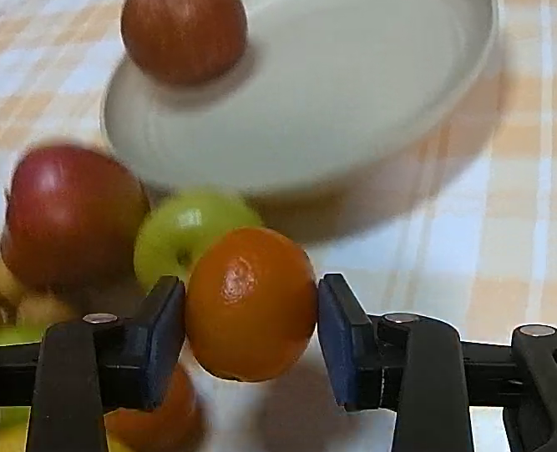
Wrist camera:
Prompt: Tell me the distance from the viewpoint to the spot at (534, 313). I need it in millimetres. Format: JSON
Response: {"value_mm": 189}

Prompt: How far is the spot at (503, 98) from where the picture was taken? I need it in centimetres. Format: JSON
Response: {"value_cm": 25.1}

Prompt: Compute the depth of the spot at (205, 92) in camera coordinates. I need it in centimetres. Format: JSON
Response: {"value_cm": 31.3}

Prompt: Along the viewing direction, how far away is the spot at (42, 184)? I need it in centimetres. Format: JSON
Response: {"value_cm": 21.5}

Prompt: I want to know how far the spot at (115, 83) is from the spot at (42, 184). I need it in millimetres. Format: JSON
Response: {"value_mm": 113}

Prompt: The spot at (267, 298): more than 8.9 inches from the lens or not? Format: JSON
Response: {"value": false}

